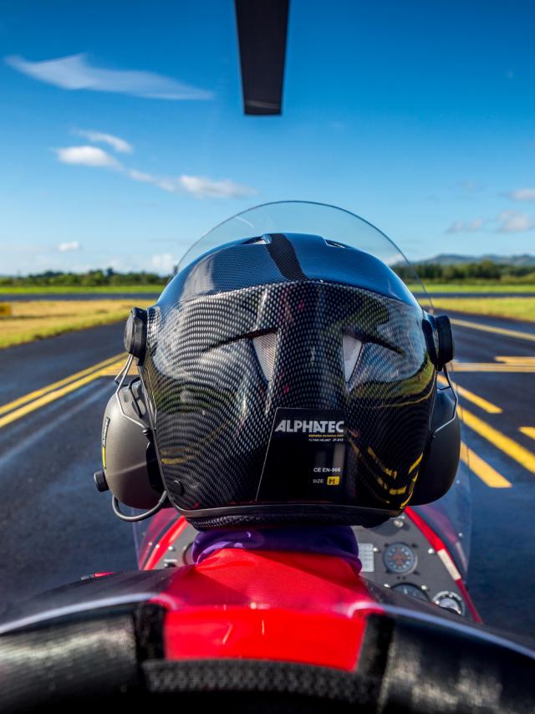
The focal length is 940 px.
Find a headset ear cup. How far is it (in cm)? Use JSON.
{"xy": [129, 452], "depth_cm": 79.5}
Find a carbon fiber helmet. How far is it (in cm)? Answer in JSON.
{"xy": [295, 385], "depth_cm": 66.4}
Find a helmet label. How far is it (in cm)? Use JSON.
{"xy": [305, 456], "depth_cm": 67.1}
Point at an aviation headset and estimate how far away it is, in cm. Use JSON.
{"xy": [140, 441], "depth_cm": 79.2}
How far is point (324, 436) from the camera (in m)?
0.668
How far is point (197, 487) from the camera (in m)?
0.693
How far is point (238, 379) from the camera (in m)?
0.672
